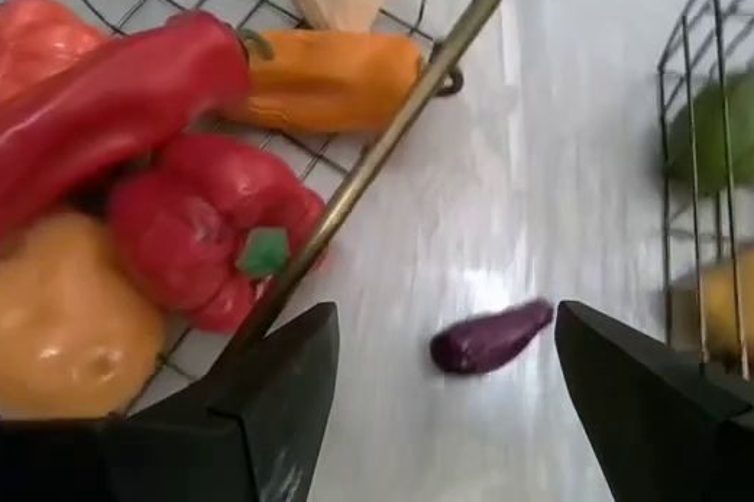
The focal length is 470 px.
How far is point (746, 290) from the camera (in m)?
0.19
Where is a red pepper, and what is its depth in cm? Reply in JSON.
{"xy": [210, 229], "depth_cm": 16.4}
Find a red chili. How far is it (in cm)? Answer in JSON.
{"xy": [80, 119], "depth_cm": 15.4}
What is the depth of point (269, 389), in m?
0.07
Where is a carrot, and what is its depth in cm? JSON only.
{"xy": [326, 80], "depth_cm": 20.5}
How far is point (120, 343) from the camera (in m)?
0.16
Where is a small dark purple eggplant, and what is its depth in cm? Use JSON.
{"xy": [489, 340], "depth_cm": 19.5}
